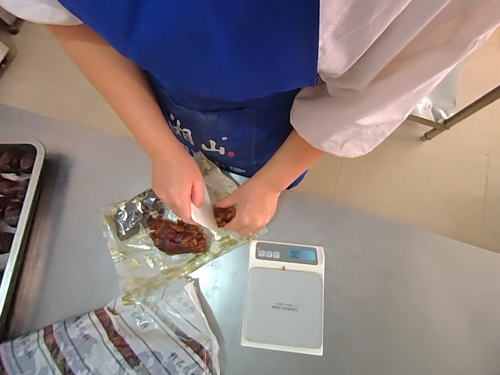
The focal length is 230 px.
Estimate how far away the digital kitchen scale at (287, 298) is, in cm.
44.0
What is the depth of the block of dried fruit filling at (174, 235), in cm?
46.8
